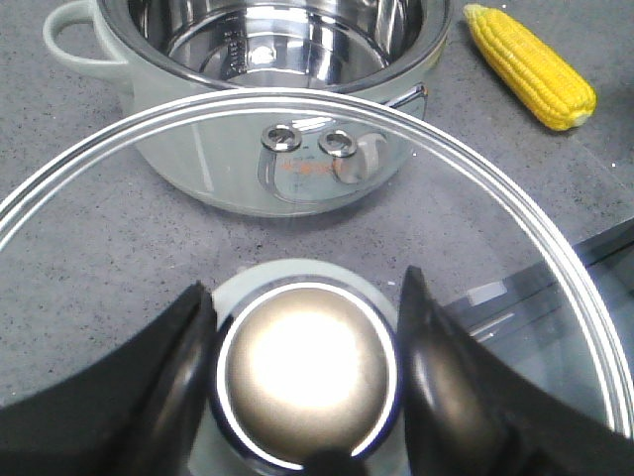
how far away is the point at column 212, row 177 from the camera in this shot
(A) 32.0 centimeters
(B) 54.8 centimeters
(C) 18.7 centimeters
A
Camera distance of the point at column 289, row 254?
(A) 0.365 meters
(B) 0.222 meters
A
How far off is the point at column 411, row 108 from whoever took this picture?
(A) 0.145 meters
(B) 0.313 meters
B
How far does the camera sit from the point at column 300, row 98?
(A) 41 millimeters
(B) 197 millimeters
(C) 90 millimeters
B
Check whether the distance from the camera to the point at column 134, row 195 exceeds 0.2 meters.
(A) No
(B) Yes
B
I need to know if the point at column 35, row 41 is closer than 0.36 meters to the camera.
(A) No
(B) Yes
A
